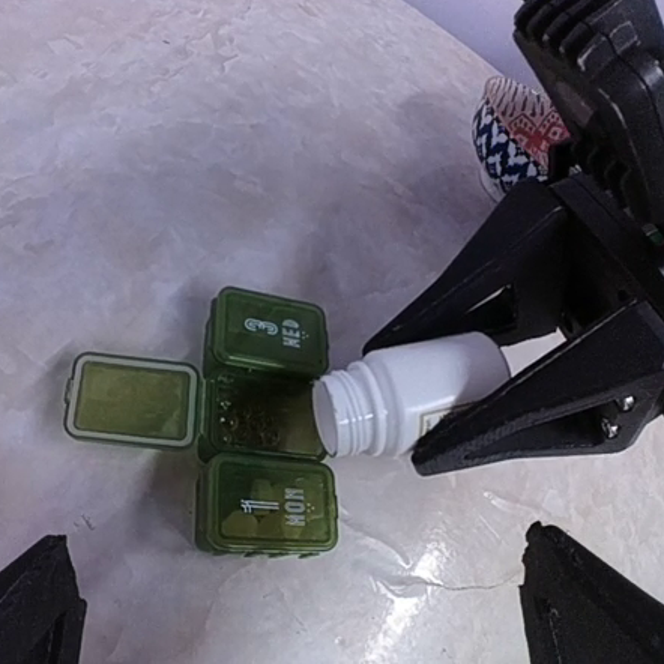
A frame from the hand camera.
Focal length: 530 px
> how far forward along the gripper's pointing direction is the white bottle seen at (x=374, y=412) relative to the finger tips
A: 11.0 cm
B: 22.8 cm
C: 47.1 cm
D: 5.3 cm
D
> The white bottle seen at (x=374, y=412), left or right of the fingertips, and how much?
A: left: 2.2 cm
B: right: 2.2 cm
B
